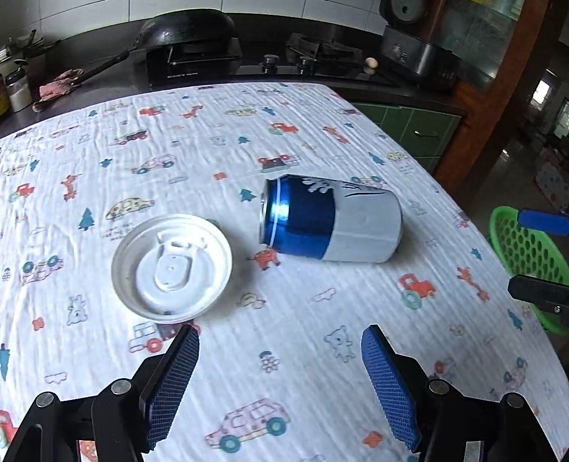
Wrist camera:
- Of the spot at (313, 161) and the spot at (437, 326), which is a longer way from the camera?
- the spot at (313, 161)
- Of the spot at (385, 273) and the spot at (506, 205), which is a longer way from the camera?
- the spot at (506, 205)
- Of the spot at (246, 38) and the spot at (261, 138), which is a longer way from the camera?
- the spot at (246, 38)
- What's the camera's distance to the spot at (170, 363)?
- 3 in
